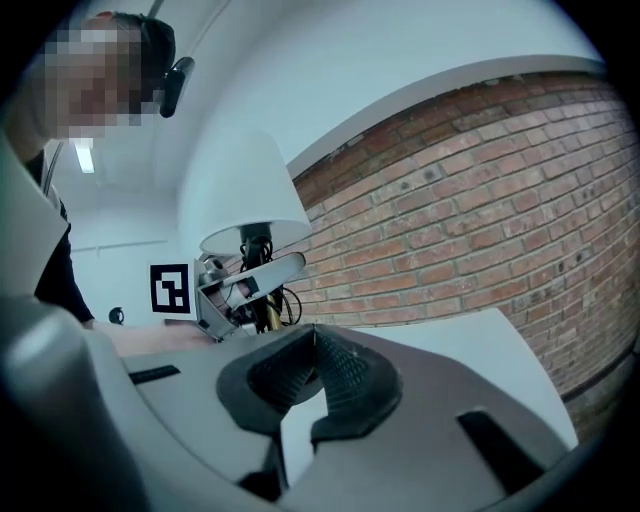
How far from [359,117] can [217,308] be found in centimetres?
57.8

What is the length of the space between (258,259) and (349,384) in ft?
0.575

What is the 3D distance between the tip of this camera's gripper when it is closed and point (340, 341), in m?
0.033

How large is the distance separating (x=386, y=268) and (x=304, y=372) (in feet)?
1.546

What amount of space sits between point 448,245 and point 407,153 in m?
0.322

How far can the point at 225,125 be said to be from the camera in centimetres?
82.0

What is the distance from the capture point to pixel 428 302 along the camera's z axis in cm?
42.0

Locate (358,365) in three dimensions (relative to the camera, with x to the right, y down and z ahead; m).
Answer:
(0.019, 0.054, 0.062)

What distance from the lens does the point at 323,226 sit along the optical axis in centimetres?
62.0

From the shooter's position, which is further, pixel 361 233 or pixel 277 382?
pixel 361 233

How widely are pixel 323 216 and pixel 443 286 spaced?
0.505 m

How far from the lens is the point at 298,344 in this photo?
8.3 centimetres

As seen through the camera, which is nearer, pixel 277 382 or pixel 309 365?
pixel 277 382

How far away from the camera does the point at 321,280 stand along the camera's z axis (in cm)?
65.5

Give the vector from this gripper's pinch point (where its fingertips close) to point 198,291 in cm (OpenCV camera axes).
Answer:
(-12.6, -1.1, 3.1)

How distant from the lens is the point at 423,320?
43.2 centimetres

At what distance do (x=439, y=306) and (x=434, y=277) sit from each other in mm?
101

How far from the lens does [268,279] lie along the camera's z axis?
0.578 ft

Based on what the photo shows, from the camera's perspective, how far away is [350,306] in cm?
58.7

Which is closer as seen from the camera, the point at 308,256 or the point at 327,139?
the point at 327,139

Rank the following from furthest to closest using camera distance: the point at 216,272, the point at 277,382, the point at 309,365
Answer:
the point at 216,272, the point at 309,365, the point at 277,382

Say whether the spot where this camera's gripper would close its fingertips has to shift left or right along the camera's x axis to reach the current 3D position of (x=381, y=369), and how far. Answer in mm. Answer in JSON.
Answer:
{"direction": "right", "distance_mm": 34}

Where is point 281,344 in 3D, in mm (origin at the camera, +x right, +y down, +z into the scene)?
(-21, 50, 75)

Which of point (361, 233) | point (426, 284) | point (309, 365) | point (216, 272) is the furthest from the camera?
point (361, 233)

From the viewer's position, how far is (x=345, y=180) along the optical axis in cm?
54.0

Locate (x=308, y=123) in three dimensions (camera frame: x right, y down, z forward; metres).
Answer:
(-0.040, -0.462, 0.440)

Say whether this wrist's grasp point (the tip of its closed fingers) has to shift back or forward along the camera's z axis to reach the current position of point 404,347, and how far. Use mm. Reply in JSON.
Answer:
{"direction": "back", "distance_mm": 38}
